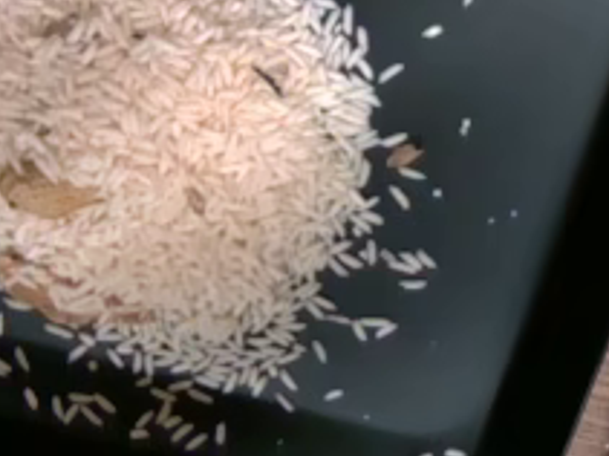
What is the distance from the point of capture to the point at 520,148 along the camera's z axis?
225 millimetres

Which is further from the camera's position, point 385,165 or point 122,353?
point 122,353

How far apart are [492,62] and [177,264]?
89mm

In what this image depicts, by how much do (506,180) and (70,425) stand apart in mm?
129

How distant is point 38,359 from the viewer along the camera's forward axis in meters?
0.25

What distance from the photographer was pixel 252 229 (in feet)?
0.76

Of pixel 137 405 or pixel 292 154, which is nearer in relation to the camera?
pixel 292 154

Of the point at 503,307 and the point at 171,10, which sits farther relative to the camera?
the point at 503,307

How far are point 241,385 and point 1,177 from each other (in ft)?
0.24

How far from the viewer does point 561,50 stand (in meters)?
0.22

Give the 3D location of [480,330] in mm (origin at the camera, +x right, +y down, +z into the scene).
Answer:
(46, 27, 240)

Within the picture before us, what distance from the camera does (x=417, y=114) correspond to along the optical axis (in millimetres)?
225

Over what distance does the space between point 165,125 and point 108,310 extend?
2.05 inches

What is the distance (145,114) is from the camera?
220 millimetres

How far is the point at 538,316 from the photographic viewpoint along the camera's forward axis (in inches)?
9.23

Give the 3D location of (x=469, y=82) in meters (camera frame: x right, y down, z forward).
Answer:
(0.039, -0.034, 0.221)

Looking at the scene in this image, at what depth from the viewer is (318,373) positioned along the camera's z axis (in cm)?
24.8

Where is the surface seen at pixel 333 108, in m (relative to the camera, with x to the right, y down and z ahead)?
(0.008, -0.028, 0.225)

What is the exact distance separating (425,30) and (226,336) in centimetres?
9.1

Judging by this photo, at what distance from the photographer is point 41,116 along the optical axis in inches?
8.84

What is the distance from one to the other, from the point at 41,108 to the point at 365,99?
0.07m
